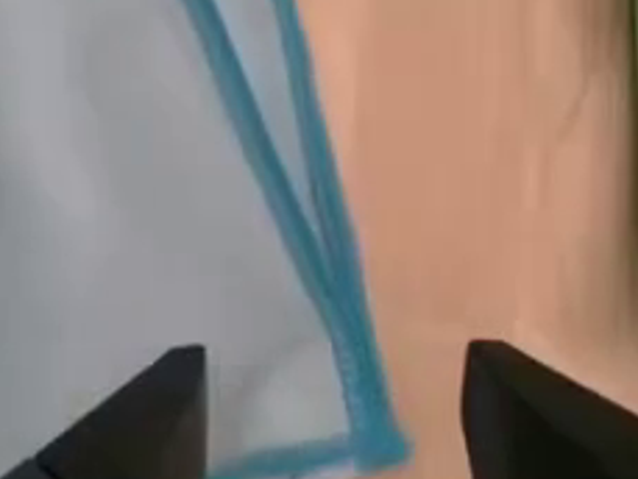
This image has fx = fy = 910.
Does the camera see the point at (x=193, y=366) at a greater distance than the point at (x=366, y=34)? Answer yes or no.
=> no
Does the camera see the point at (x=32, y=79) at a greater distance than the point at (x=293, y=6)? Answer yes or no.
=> no
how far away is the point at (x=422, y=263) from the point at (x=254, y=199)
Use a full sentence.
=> The point at (x=254, y=199) and the point at (x=422, y=263) are 0.044 m apart.
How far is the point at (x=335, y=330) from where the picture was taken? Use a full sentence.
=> The camera is separated from the point at (x=335, y=330) by 0.202 m.
